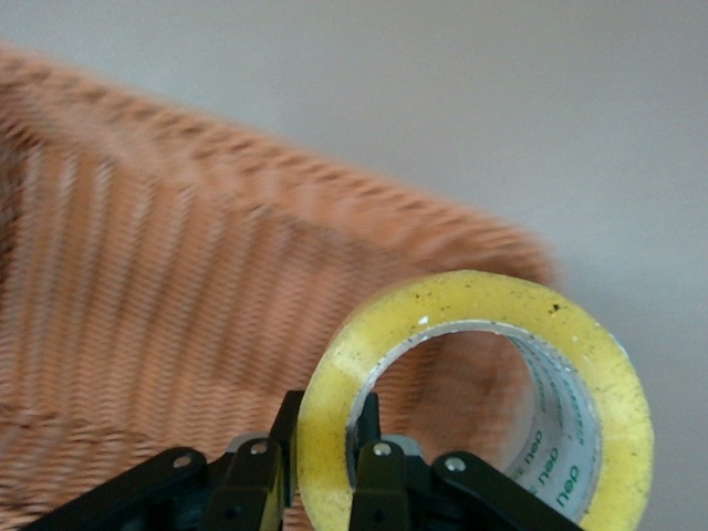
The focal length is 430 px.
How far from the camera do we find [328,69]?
10.42 inches

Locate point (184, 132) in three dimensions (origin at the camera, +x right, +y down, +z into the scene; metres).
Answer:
(-0.084, -0.067, 0.207)

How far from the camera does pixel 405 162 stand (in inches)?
10.88

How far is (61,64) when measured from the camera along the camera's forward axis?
25.5 cm

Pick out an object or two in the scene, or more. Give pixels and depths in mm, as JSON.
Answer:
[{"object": "tape", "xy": [477, 388], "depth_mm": 243}]

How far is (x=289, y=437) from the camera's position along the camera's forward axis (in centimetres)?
13.0

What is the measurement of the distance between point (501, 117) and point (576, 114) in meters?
0.051

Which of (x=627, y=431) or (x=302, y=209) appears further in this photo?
(x=302, y=209)

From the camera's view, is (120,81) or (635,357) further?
(635,357)

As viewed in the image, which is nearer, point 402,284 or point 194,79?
point 402,284

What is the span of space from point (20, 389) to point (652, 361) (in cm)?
43.9

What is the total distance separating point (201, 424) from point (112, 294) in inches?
4.13

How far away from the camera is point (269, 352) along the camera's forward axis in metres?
0.286

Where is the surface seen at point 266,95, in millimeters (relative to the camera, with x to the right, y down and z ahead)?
(-57, -108, 265)

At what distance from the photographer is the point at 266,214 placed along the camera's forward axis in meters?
0.267

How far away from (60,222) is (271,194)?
0.467 ft

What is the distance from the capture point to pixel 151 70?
10.18 inches

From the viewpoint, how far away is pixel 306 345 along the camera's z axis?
0.287m
